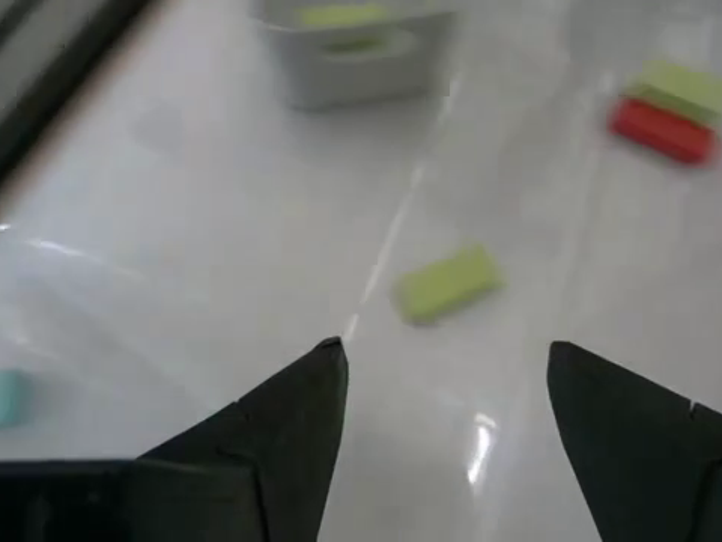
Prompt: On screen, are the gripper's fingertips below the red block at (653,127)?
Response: yes

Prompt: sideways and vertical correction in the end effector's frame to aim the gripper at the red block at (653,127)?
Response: 166 millimeters to the right, 37 millimeters up

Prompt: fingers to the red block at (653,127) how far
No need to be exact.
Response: 315 millimeters

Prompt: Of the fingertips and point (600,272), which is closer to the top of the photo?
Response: point (600,272)

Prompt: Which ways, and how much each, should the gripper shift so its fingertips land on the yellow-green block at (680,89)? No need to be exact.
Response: 182 millimeters to the right, 63 millimeters up, 269 millimeters forward

